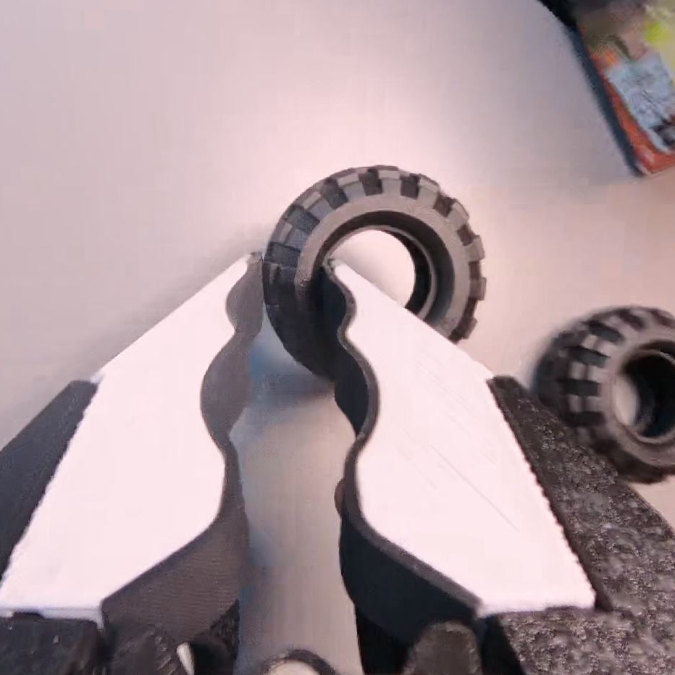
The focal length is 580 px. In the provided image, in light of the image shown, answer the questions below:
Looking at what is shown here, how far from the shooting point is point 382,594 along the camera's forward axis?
74 millimetres

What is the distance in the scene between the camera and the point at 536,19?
206mm

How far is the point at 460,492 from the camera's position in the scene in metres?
0.08

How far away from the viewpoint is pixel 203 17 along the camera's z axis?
178 mm

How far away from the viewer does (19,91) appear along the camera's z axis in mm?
165

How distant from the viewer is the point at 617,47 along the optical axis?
19.4 centimetres

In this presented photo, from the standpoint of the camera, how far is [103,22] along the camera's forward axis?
17.1cm
